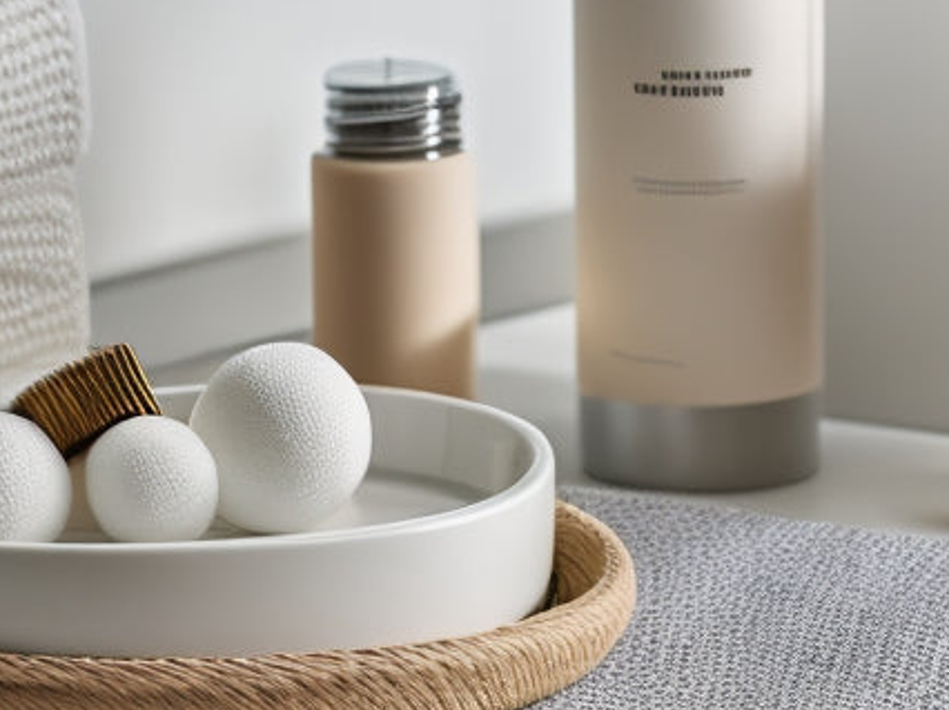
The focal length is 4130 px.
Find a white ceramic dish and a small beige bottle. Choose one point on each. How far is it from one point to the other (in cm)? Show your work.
White ceramic dish: at (228, 588), depth ≈ 85.6 cm
Small beige bottle: at (395, 228), depth ≈ 107.9 cm
Offset in the image plane ≈ 8.1 cm
Depth offset = 107.9 − 85.6 = 22.3 cm
Total distance = √(offset in the image plane² + depth offset²) = √(8.1² + 22.3²) = 23.7 cm
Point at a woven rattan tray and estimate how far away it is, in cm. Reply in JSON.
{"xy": [177, 684], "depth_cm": 84.6}
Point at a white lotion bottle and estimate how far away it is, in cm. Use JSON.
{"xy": [700, 130], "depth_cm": 104.9}
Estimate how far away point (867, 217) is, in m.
1.15
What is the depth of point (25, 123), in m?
1.07
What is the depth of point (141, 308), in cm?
117.0
